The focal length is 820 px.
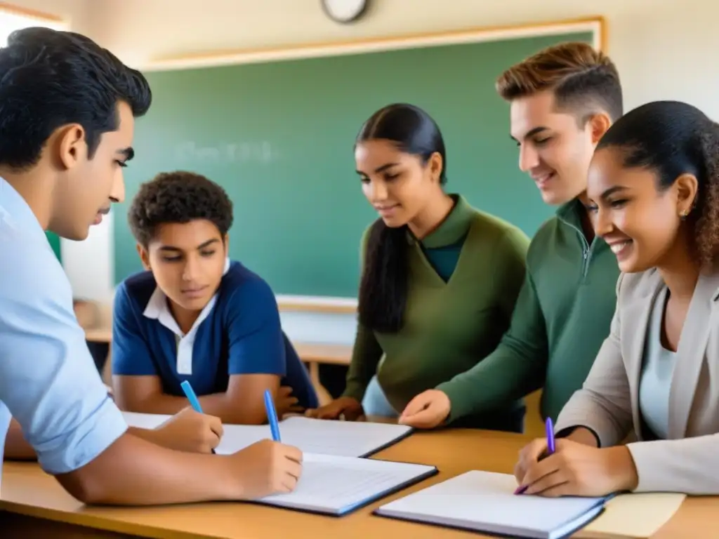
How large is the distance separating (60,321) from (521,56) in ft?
7.99

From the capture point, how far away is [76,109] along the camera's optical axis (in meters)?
1.11

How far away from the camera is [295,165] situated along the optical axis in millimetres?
3561

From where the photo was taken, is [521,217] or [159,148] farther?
[159,148]

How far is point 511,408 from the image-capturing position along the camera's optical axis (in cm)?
193

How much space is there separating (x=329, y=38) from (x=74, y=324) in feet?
8.66

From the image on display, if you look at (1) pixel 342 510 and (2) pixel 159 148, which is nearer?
(1) pixel 342 510

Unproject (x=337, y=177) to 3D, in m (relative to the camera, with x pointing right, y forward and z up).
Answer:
(-0.09, 3.46, 0.39)

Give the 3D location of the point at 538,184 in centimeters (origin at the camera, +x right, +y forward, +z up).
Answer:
(39, 177, 18)

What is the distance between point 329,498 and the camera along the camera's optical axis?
1.14m

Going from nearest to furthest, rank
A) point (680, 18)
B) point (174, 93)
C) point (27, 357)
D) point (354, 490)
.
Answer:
point (27, 357)
point (354, 490)
point (680, 18)
point (174, 93)

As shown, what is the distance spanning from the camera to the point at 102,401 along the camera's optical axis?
1066 mm

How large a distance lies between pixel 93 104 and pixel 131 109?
106 millimetres

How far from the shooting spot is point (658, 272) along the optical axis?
4.44 feet

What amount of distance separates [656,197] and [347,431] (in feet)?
2.34

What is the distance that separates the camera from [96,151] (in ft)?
3.74

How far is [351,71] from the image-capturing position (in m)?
3.40

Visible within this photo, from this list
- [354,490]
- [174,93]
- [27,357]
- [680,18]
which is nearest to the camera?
[27,357]

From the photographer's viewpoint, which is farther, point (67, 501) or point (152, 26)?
point (152, 26)

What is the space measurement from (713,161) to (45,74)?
3.15 feet

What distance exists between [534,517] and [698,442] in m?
0.29

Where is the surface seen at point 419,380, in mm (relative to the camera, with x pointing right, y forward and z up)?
(139, 1907, -258)

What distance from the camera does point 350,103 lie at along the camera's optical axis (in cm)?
342
